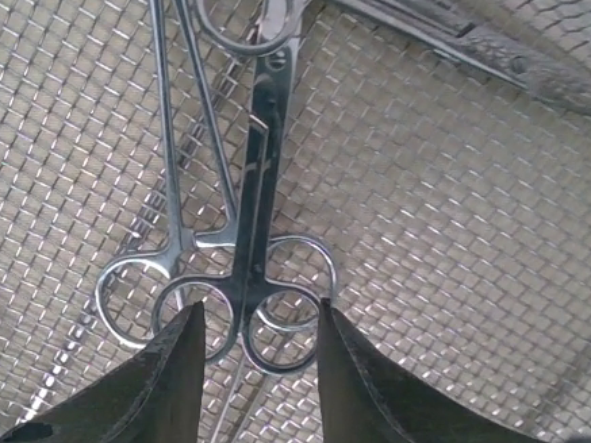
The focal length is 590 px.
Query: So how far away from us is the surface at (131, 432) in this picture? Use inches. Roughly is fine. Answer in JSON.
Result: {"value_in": 3}
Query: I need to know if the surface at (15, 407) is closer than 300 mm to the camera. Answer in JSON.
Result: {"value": true}
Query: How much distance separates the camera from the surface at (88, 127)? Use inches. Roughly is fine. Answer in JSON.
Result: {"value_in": 6}
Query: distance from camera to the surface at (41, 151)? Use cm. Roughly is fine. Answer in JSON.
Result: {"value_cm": 16}
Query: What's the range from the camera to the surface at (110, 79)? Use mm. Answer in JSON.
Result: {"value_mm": 161}
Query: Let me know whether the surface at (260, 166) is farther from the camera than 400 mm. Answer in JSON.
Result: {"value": false}
